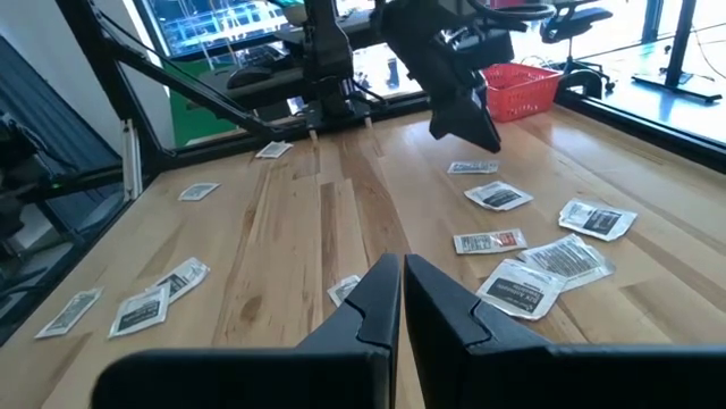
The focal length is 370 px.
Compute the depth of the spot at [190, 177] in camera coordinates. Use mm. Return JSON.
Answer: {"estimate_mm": 646}
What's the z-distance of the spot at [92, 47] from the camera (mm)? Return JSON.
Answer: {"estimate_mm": 582}
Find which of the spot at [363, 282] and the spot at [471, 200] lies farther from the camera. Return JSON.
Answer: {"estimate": "spot at [471, 200]"}
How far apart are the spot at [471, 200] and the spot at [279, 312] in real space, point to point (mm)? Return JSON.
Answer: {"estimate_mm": 233}
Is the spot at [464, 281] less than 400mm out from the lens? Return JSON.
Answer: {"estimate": true}
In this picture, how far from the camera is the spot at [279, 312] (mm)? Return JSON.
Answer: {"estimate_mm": 315}
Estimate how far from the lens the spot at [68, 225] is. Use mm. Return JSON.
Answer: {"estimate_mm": 2508}
